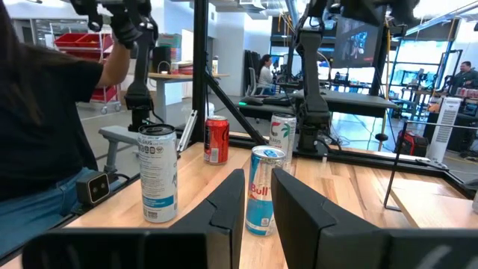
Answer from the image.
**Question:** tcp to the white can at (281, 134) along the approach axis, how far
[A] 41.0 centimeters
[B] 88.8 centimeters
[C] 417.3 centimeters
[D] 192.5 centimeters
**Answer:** A

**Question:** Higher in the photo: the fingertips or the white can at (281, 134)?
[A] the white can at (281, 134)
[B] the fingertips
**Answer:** A

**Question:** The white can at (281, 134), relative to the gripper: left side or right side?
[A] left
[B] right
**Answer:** B

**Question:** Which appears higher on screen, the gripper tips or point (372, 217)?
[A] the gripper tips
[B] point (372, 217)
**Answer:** A

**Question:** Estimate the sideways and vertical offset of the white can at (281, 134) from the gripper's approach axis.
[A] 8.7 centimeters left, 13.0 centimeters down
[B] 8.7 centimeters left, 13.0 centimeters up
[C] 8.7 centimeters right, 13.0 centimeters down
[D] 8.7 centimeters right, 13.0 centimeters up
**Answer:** C

